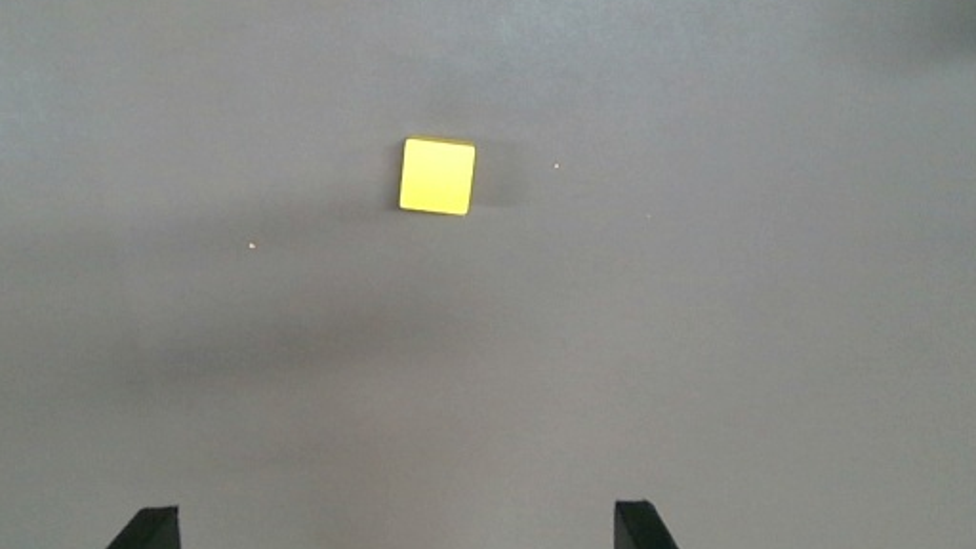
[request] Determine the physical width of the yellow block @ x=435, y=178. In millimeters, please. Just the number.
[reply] 53
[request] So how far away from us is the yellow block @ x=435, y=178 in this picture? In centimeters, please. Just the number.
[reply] 52.0
